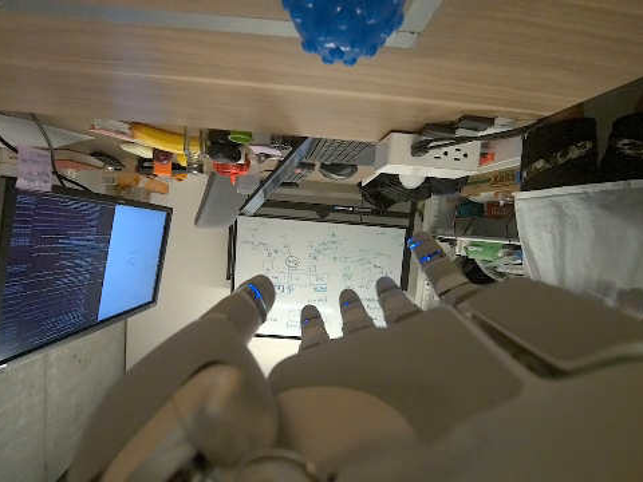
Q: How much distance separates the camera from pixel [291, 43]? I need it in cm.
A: The depth is 25.3 cm.
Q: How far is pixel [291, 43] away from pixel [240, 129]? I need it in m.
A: My estimate is 0.249 m.
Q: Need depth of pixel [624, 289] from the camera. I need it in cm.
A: 106.6 cm or so.
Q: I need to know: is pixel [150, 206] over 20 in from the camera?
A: yes
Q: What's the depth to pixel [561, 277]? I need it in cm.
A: I'd say 117.2 cm.
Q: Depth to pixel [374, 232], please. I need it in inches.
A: About 80.4 in.
